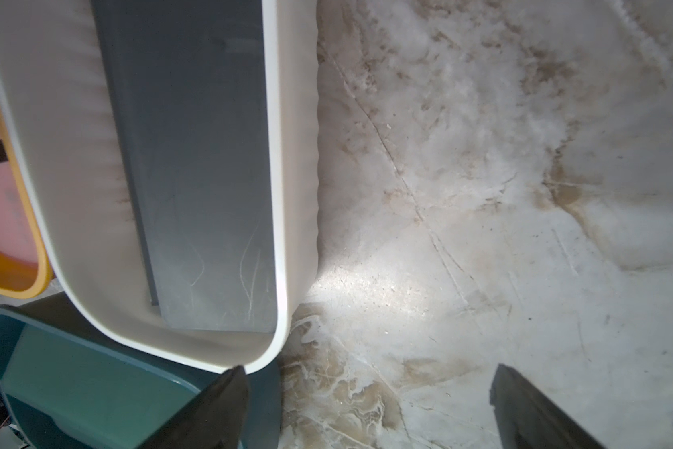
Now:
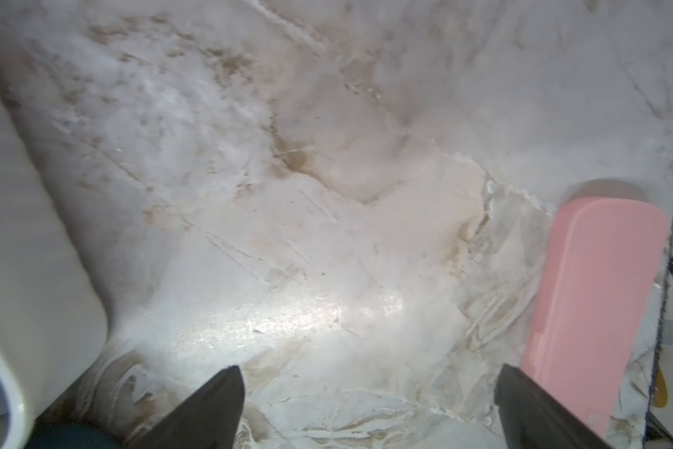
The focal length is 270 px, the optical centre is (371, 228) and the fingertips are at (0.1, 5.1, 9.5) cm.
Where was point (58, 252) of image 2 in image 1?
[312, 206]
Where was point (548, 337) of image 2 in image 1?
out of view
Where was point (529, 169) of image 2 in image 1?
out of view
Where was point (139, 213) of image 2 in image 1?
[380, 190]
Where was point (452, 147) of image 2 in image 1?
out of view
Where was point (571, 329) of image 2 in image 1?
out of view
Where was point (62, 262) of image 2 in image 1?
[312, 217]
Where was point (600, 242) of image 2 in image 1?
out of view
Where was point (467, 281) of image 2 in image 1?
out of view
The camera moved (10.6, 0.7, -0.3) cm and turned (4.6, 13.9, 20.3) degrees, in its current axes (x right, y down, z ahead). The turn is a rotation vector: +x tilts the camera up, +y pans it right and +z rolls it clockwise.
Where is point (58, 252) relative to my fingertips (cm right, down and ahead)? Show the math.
Same point in image 1: (312, 206)
Lens distortion: small
Corrected for the turn = (312, 206) rotated by (-4.6, -13.9, -20.3) degrees = (239, 262)
Shift in x = 239 − 58 = 181 px
Pixels from centre = 239 − 371 = -132 px
Depth = (focal length × move right − pixels from centre × move ahead) / shift = (270 × 10.6 − (-132) × (-0.3)) / 181 = (2862 − 39.6) / 181 = 2822.4 / 181 = 15.6 cm
Right of the camera = (x − centre x) × depth / focal length = (58 − 371) × 15.6 / 270 = -18.1 cm
Down from the camera = (y − centre y) × depth / focal length = (252 − 228) × 15.6 / 270 = 1.4 cm
Offset = (right, down, depth) − fingertips = (-18.1, 1.4, 15.6) − (0.1, 5.1, 9.5) = (-18.2, -3.7, 6.1) cm
If I closed now, would that point be between the fingertips? no
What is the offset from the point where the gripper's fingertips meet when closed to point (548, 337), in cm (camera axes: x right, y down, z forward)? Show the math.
Same point in image 1: out of view, so can't triangulate
Estimated depth ≈ 20.0 cm
Right of the camera ≈ 13.1 cm
Down from the camera ≈ 7.5 cm
Offset = (right, down, depth) − fingertips = (13.1, 7.5, 20.0) − (0.1, 5.1, 9.5) = (13.0, 2.4, 10.5) cm
If I closed now, would that point be between the fingertips? no
